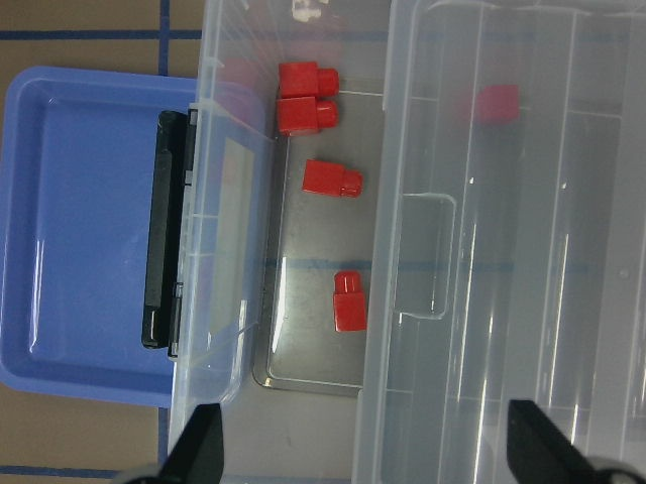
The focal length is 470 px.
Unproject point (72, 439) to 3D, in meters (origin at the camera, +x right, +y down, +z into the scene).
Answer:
(-0.276, 0.213, 0.508)

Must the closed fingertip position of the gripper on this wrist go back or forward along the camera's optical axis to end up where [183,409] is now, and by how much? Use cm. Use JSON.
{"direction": "forward", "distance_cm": 16.9}

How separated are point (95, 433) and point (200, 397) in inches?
9.04

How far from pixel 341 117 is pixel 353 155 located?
4.1 cm

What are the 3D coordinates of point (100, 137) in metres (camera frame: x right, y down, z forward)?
(-0.237, -0.112, 0.492)

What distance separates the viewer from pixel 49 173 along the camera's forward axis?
1.625ft

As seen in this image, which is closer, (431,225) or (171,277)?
(171,277)

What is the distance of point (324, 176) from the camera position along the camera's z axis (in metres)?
0.450

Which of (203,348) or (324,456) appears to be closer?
(203,348)

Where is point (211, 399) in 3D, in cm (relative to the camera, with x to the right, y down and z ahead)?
(-9.4, 12.8, 38.5)

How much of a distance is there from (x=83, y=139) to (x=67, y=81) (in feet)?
0.194

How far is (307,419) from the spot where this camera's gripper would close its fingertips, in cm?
36.4

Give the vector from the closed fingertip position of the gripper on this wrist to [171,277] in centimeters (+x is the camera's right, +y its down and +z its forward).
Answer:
(-12.9, -3.2, 19.4)

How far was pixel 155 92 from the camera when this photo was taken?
18.40 inches

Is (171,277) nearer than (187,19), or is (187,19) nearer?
(171,277)

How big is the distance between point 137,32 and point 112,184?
0.525 ft

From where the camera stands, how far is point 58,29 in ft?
1.608

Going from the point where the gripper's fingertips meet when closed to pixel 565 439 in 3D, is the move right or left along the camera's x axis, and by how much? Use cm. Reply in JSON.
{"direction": "right", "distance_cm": 4.9}

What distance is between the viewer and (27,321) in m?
0.499

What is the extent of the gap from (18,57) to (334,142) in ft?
1.136

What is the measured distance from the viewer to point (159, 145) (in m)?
0.345

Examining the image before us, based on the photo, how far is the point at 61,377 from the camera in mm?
485

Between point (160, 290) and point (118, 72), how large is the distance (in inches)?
10.00

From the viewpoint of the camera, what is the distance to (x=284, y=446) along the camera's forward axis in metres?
0.500

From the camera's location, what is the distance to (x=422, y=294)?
49.0 cm
